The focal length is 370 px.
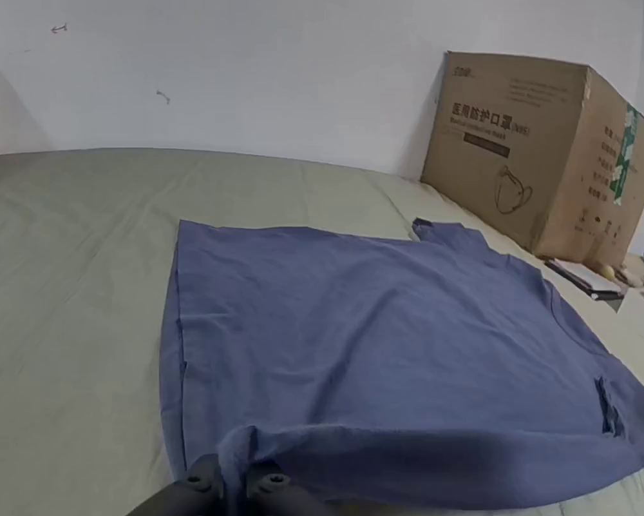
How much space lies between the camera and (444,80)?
3.981 ft

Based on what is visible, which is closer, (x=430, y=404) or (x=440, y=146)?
(x=430, y=404)

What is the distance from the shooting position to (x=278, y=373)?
0.277 meters

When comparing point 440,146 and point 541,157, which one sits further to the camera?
point 440,146

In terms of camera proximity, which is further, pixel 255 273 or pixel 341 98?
pixel 341 98

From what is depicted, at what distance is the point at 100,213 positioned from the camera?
1.651ft

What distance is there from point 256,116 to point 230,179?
1.313 feet

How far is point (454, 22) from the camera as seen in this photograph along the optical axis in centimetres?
112.6

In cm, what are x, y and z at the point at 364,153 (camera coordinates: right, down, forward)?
(15.8, -36.2, 126.1)

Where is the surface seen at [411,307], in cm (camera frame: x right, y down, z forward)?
(10.2, 5.3, 40.4)

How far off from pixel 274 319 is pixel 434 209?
2.391 ft

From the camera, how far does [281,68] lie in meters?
1.048

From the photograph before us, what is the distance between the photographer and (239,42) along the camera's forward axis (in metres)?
0.973

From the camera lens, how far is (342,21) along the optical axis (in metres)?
1.033

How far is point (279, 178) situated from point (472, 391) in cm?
69.5

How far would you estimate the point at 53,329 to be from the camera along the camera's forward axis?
10.21 inches

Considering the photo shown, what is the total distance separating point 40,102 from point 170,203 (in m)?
0.742

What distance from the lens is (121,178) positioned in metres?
0.685

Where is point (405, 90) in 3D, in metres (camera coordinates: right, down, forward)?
(0.311, -0.580, 1.200)

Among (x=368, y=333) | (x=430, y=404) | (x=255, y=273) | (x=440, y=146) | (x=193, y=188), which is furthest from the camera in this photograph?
(x=440, y=146)

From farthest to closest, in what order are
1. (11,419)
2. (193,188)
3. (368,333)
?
(193,188)
(368,333)
(11,419)

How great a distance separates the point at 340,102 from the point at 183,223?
845mm

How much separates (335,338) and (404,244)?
30.0cm
